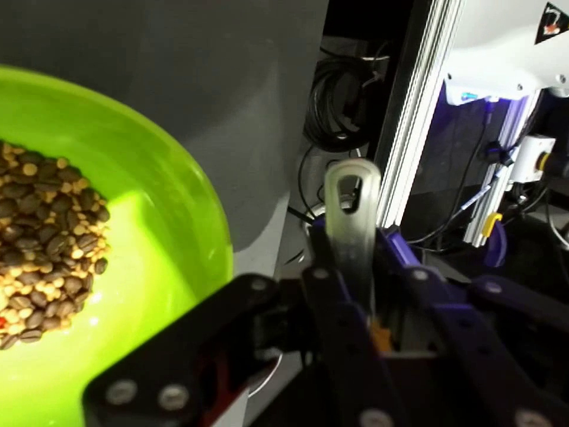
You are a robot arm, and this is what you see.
<question>For this image, determine the depth of point [150, 243]. Report lengths in centimeters. Answer in a sentence.</question>
<answer>From the viewpoint of this photo, point [150, 243] is 23.7 cm away.</answer>
<question>Quick check: how far is point [217, 201] from point [63, 263] (centimeters)? Tell me briefly.</question>
<answer>Going straight from point [217, 201] to point [63, 263] covers 9.8 cm.</answer>
<question>please estimate depth for point [0, 273]
Report lengths in centimeters. Tell me briefly.</question>
<answer>The image puts point [0, 273] at a depth of 19.9 cm.</answer>
<question>Please determine whether point [460, 16] is closer to the camera than the pale handle seen at [348, 219].</question>
<answer>No</answer>
<question>nearer the camera? point [217, 201] or point [280, 159]
Answer in a sentence.</question>
<answer>Between point [280, 159] and point [217, 201], the nearer to the camera turns out to be point [217, 201].</answer>
<question>Depth reading at point [226, 62] (centimeters)? Tell me briefly.</question>
<answer>The camera is separated from point [226, 62] by 26.0 cm.</answer>
